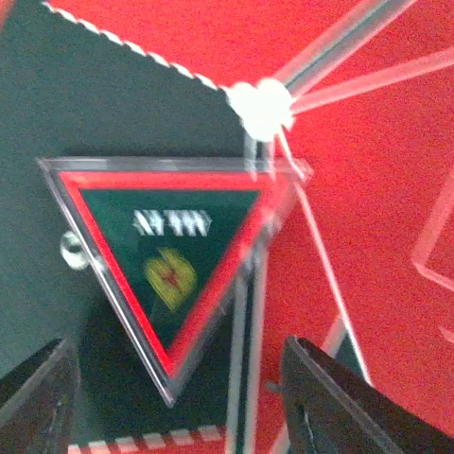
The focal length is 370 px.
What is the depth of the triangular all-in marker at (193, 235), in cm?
10.1
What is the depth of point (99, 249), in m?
0.10
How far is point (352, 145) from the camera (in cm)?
10.2
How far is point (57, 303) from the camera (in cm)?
10.3
